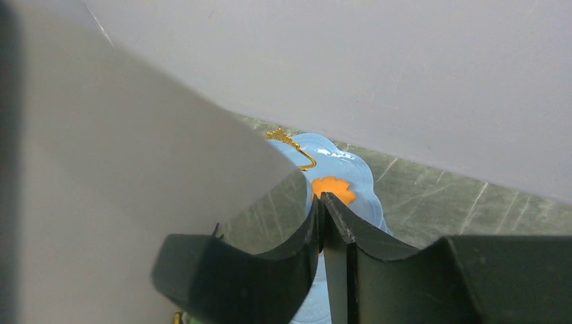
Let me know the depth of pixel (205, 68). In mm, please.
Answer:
578 mm
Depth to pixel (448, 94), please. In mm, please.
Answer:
403 mm
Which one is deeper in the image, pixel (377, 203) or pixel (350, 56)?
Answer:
pixel (350, 56)
